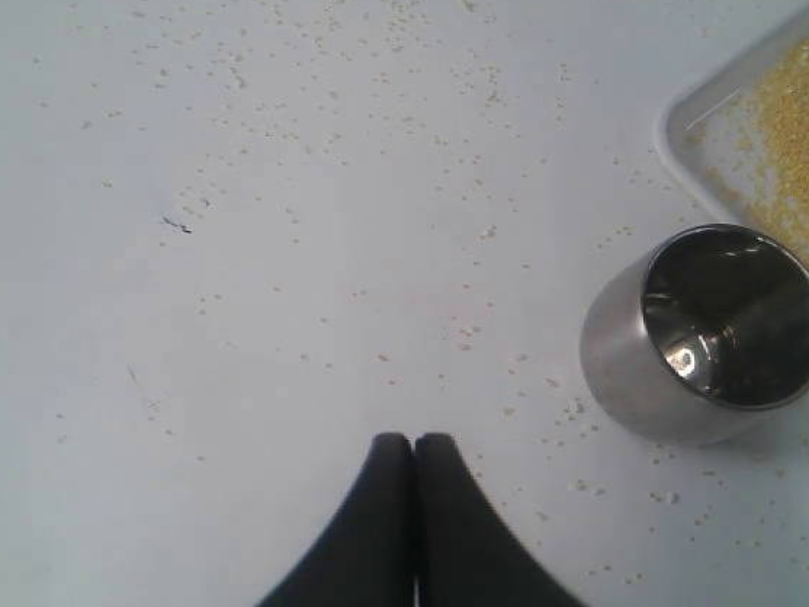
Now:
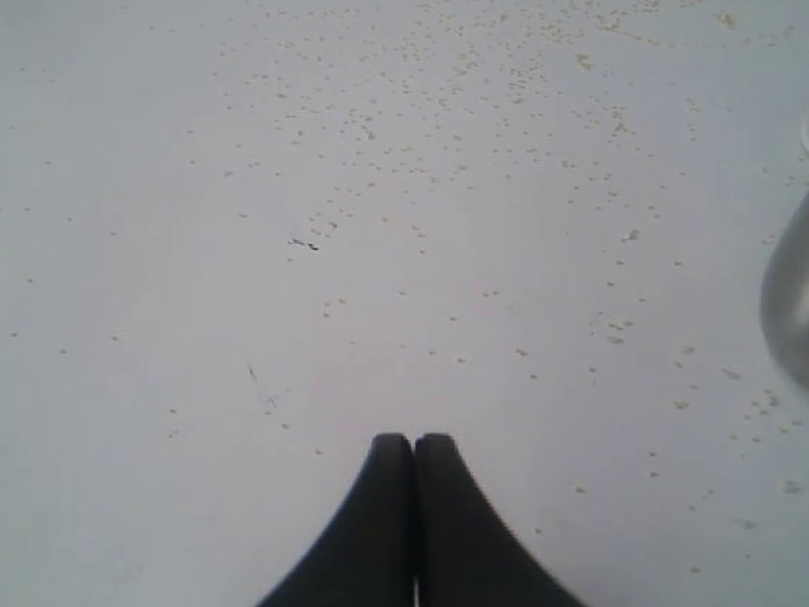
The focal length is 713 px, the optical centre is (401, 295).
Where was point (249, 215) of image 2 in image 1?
[114, 184]
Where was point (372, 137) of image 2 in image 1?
[244, 85]
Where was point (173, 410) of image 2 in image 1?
[58, 416]
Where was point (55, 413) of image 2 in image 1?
out of view
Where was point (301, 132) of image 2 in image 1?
[165, 72]
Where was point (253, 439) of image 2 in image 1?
[139, 446]
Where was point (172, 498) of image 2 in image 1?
[67, 507]
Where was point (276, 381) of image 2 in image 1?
[157, 385]
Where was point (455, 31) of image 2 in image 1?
out of view
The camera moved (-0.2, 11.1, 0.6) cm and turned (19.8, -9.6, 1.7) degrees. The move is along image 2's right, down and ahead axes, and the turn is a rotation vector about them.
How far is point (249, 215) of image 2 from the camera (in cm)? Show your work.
Match in image 1: (114, 184)
Lens distortion: small
With the camera's turn undone = (114, 184) rotated by (-19.8, 9.6, -1.7) degrees = (245, 439)
Parallax in y = 439 - 215 = 224 px
Pixels from centre = 439 - 295 = 144 px
Depth = (focal length * move down - pixels from centre * move ahead) / parallax = (713 * 11.1 - 144 * 0.6) / 224 = (7914.3 - 86.4) / 224 = 7827.9 / 224 = 34.9 cm
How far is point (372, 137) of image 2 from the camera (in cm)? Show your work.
Match in image 1: (244, 85)
Lens distortion: small
With the camera's turn undone = (244, 85) rotated by (-19.8, 9.6, -1.7) degrees = (368, 342)
Parallax in y = 342 - 137 = 205 px
Pixels from centre = 342 - 295 = 47 px
Depth = (focal length * move down - pixels from centre * move ahead) / parallax = (713 * 11.1 - 47 * 0.6) / 205 = (7914.3 - 28.2) / 205 = 7886.1 / 205 = 38.5 cm
